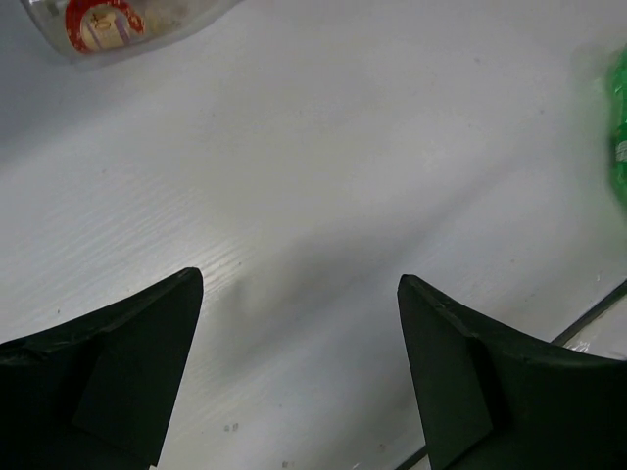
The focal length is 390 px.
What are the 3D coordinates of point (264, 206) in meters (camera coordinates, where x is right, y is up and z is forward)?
(-0.032, 0.021, 0.252)

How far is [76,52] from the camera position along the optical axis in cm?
23.0

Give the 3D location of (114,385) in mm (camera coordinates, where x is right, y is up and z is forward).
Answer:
(-46, -34, 87)

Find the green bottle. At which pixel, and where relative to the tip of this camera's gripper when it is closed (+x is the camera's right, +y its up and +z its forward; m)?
[621,117], offset (0.230, 0.105, 0.127)

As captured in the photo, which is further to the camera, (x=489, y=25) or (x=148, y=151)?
(x=489, y=25)

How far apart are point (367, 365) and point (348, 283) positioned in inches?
2.13

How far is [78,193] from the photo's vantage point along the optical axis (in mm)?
238

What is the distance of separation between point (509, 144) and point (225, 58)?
211 millimetres

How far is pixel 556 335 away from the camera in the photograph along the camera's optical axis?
0.265 meters

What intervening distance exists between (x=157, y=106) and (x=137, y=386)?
0.205 m

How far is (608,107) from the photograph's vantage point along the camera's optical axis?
0.293 meters

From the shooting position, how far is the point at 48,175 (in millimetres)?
238

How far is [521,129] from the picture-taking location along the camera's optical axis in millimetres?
282

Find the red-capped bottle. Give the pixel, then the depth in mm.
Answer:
(98, 22), 219 mm

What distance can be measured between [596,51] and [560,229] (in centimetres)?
14.9

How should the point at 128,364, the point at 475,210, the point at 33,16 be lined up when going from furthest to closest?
the point at 475,210 → the point at 33,16 → the point at 128,364

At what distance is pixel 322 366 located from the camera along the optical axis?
244 millimetres

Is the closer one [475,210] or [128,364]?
[128,364]

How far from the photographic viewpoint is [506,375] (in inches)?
2.60
